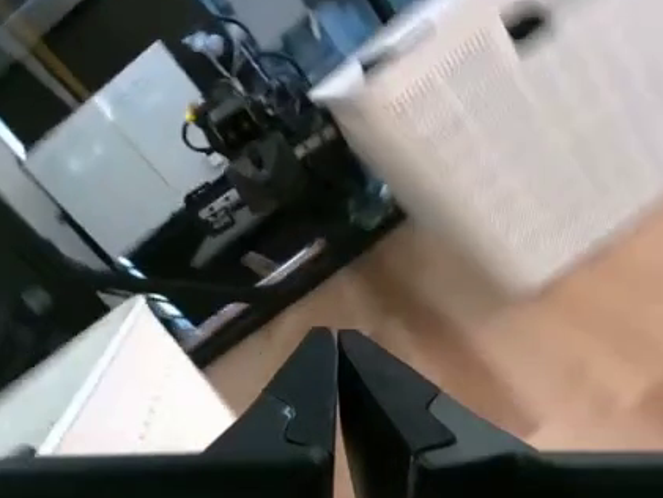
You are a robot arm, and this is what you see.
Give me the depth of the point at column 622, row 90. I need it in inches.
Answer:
14.8 inches
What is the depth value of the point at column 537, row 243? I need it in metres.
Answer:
0.410 metres
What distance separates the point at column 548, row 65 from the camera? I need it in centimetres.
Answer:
35.9 centimetres
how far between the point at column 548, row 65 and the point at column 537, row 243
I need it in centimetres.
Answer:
13.1 centimetres
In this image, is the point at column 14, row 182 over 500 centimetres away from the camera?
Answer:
no
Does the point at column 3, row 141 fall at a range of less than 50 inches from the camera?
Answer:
no
